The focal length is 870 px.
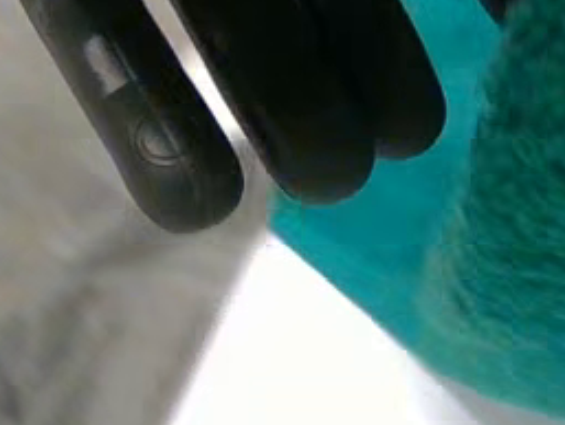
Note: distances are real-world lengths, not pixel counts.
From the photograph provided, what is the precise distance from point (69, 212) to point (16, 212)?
14.2 centimetres

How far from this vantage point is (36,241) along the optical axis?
735 millimetres

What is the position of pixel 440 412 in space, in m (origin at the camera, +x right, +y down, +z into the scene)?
(0.049, 0.062, 0.262)

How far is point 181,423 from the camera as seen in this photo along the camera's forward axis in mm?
388

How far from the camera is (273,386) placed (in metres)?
0.346

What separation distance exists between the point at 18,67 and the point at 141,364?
13.25 inches

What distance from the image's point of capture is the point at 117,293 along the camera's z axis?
50.1 cm

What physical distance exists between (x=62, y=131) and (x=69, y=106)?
0.020 meters

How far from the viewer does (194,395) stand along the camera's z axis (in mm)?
392

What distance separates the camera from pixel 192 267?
453mm

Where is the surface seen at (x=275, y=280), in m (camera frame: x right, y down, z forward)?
(-0.002, 0.030, 0.387)

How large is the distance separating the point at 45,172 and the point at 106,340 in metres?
0.275

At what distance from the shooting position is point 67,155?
2.367 ft

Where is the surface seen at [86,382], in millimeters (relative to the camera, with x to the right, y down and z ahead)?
(-100, 88, 465)

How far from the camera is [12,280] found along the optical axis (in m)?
0.739

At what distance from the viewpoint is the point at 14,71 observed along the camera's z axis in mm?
689
